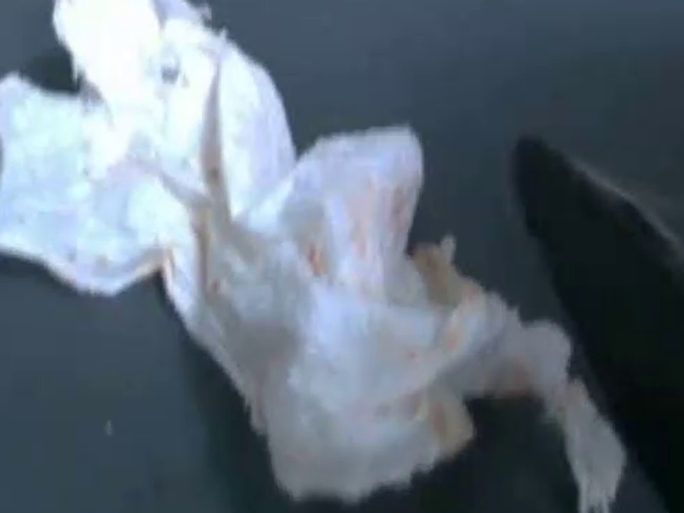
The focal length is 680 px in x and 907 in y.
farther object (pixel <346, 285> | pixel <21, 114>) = pixel <21, 114>
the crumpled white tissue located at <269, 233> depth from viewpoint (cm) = 12.3
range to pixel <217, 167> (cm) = 13.6
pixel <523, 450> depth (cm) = 14.3
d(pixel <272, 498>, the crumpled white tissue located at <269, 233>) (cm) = 3.6
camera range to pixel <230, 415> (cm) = 13.2
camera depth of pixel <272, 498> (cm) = 12.7
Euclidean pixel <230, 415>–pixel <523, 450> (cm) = 5.6
